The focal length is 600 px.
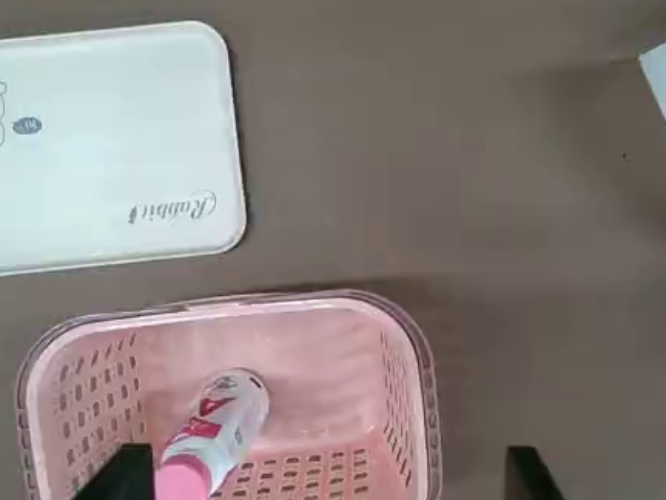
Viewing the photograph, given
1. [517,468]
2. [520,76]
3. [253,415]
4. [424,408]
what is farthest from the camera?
[520,76]

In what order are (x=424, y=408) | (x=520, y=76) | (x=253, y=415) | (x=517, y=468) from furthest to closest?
(x=520, y=76)
(x=253, y=415)
(x=424, y=408)
(x=517, y=468)

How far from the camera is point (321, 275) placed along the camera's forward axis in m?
0.593

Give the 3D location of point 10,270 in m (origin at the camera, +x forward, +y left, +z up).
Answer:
(0.602, 0.317, -0.021)

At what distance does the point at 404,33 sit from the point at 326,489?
1.407 ft

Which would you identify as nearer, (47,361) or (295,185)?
(47,361)

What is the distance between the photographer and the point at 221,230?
0.591m

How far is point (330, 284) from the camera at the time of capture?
594 millimetres

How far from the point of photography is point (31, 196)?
0.596 m

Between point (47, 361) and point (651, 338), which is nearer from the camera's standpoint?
point (47, 361)

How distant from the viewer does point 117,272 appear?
1.967 ft

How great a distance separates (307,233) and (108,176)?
0.200m

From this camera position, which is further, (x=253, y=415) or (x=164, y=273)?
(x=164, y=273)

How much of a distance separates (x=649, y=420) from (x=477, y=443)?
0.590 feet

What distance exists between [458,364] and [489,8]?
1.150ft

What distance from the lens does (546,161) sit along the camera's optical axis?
1.901 ft

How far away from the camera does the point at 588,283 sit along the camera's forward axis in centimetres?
58.5

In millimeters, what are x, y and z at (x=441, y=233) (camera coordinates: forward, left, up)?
(587, -108, 16)

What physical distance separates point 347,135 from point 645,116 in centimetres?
29.4

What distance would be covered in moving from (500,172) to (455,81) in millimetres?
99

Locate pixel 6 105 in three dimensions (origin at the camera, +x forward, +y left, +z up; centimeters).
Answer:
(59.1, 31.3, 13.9)

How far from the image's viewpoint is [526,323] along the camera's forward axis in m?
0.590

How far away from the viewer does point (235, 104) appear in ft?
1.922
